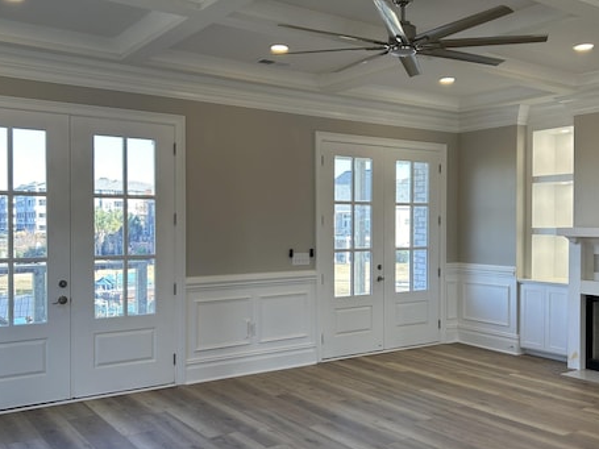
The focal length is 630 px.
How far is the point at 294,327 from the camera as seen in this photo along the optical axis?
610cm

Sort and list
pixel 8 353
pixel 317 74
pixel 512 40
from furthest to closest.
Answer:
pixel 317 74 > pixel 8 353 > pixel 512 40

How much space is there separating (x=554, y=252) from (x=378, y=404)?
3278mm

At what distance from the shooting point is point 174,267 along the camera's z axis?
17.8 ft

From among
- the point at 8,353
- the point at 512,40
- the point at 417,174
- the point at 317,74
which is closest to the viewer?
the point at 512,40

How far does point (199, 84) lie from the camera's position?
5.49m

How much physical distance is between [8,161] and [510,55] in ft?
12.9

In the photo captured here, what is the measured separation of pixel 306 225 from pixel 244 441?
2542 millimetres

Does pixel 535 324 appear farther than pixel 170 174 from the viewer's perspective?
Yes

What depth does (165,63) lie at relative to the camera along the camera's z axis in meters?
5.12

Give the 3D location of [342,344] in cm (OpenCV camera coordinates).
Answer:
(45, 123, 643)

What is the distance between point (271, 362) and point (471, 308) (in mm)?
2567

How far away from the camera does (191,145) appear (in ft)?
18.0

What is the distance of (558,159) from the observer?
6.93 meters

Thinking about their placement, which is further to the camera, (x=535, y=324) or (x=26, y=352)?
(x=535, y=324)

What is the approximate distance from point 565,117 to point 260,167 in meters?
3.18

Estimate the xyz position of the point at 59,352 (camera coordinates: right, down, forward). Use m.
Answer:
(-1.85, 0.99, 4.93)

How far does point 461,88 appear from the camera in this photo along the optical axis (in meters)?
6.31

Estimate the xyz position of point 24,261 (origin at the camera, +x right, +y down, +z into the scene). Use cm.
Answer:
(-204, 28, 478)

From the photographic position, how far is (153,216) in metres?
5.31

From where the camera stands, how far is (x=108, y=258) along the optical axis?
5.12 m

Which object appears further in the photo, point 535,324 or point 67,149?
point 535,324

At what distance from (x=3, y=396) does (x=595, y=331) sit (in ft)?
16.8
